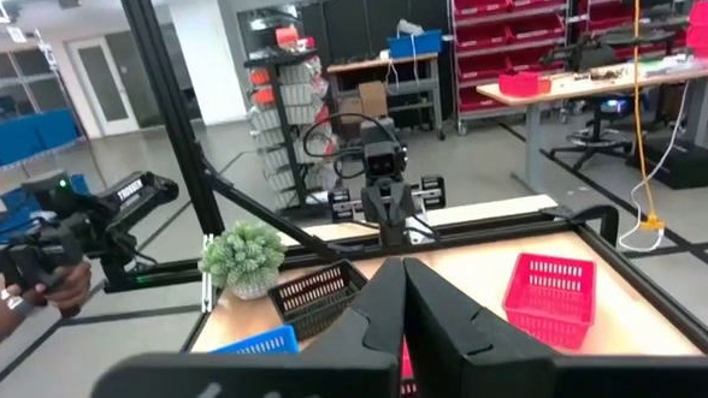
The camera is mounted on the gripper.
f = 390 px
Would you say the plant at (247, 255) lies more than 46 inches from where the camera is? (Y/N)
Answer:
N
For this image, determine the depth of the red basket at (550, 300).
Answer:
Somewhere near 23.3 inches.
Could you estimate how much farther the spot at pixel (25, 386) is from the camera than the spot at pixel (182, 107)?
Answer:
The gap is 42.4 inches.
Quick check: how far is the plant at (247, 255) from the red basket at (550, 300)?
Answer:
They're about 19.6 inches apart.
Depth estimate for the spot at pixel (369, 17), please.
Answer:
Maybe 168.5 inches.
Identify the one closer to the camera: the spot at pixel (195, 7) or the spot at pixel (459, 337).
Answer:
Closer: the spot at pixel (459, 337)
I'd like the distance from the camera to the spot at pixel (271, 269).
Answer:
I'd estimate 27.7 inches.
